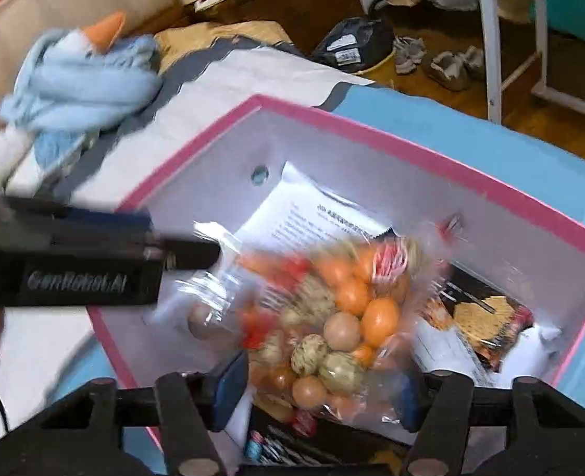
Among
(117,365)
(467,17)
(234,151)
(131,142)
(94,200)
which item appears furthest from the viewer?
(467,17)

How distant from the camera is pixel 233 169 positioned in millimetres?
335

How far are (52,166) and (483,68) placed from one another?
49.17 inches

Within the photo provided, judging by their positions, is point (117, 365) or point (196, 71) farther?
point (196, 71)

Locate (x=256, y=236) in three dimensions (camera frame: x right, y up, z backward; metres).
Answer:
(-0.033, 0.002, -0.352)

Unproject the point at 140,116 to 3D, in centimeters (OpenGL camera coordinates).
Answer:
(-29.0, 23.6, -68.2)

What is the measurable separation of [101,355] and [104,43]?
0.68m

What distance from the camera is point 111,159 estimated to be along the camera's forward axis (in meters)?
0.62

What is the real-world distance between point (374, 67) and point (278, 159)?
0.69 meters

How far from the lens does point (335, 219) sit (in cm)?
32.6

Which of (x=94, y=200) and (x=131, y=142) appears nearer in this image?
(x=94, y=200)

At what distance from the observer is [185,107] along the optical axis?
2.050 feet

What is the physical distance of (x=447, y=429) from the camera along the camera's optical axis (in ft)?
0.21

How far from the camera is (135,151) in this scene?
0.60 meters

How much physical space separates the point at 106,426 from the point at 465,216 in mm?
212

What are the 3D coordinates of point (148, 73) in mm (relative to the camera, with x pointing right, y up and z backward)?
(-292, 335, -699)

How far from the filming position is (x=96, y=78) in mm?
637

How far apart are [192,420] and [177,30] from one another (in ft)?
3.43

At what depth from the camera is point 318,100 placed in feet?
1.63

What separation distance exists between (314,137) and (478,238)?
142mm

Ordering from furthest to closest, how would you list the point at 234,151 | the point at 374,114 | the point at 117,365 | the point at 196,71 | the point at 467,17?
the point at 467,17, the point at 196,71, the point at 374,114, the point at 234,151, the point at 117,365

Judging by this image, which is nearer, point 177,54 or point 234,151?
point 234,151

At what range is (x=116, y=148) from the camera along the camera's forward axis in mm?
642
